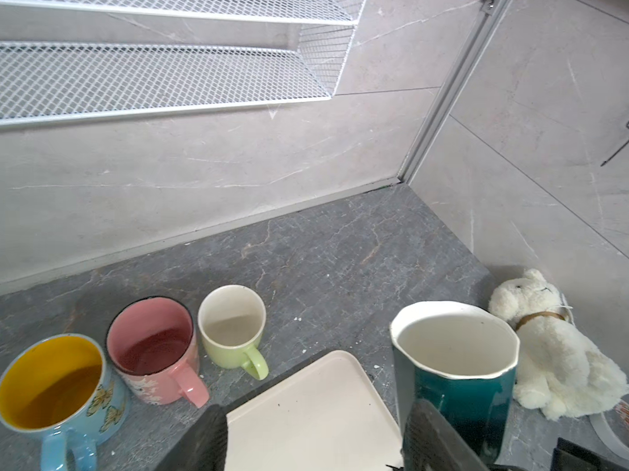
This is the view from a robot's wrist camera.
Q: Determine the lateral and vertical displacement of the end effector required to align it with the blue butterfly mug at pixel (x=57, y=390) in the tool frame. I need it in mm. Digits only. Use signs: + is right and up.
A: (-297, -198)
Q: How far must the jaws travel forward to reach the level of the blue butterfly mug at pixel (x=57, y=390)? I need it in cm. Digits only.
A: 17.6
